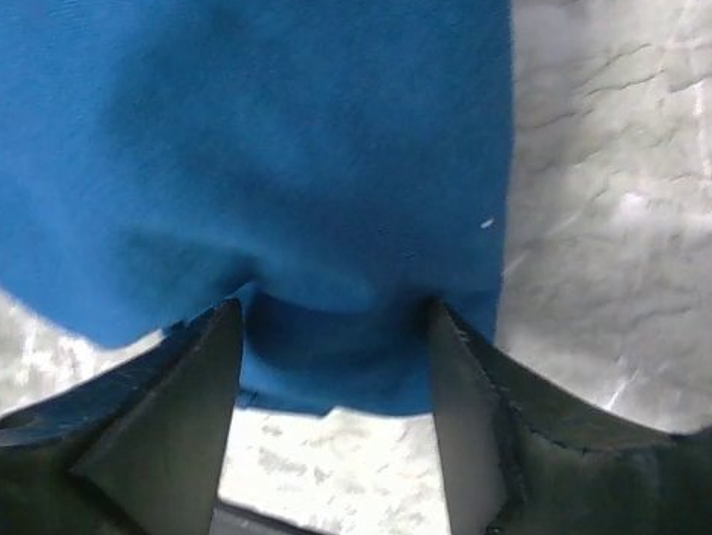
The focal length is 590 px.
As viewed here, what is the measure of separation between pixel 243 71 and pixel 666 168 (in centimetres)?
9.1

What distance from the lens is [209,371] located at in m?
0.120

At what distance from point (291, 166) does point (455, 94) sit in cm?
3.7

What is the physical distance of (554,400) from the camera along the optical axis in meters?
0.087

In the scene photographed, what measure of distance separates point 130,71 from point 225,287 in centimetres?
5.5

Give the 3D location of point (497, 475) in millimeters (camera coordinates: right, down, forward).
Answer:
(18, 27, 78)

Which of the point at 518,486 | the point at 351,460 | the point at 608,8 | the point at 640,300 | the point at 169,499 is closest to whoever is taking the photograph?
the point at 518,486

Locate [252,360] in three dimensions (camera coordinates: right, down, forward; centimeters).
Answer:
(-2.8, 2.5, 15.8)

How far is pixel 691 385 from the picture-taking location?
0.141m

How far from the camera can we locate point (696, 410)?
0.143m

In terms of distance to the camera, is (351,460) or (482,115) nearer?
(482,115)

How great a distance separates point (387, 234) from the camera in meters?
0.134

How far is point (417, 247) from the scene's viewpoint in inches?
5.38

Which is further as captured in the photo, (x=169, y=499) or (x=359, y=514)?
(x=359, y=514)

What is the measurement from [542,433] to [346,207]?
71mm

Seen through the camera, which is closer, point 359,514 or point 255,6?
point 255,6

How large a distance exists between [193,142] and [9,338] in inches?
8.52

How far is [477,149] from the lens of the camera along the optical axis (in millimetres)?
127

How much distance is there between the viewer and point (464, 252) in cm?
14.0

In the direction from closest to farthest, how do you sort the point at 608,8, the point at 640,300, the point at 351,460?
the point at 608,8, the point at 640,300, the point at 351,460

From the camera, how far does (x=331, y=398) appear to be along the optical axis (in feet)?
0.532

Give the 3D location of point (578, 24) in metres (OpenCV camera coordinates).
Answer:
(0.047, -0.051, 0.122)

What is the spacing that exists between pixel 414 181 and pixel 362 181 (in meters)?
0.011
